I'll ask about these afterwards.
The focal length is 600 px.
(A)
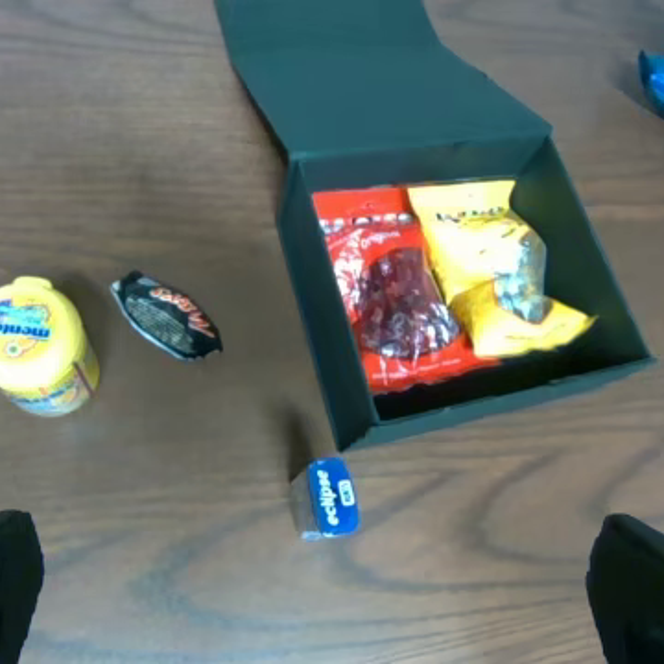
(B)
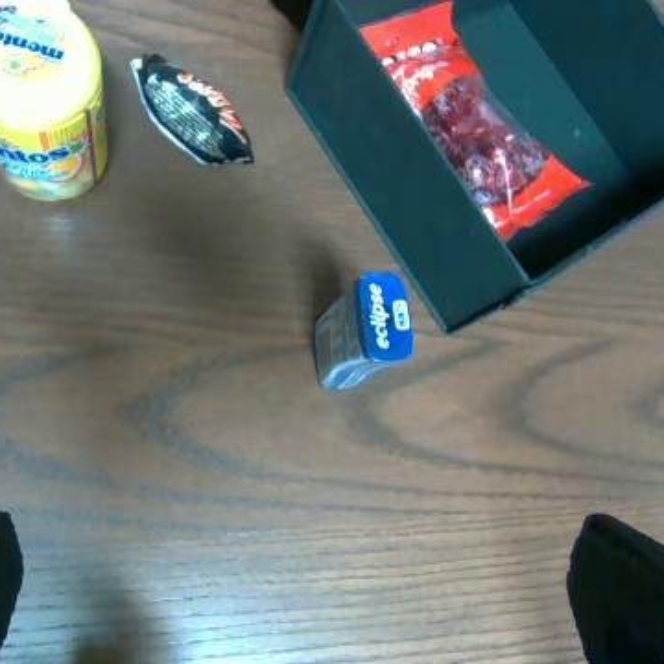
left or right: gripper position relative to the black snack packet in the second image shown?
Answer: Right
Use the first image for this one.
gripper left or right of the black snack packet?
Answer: Right
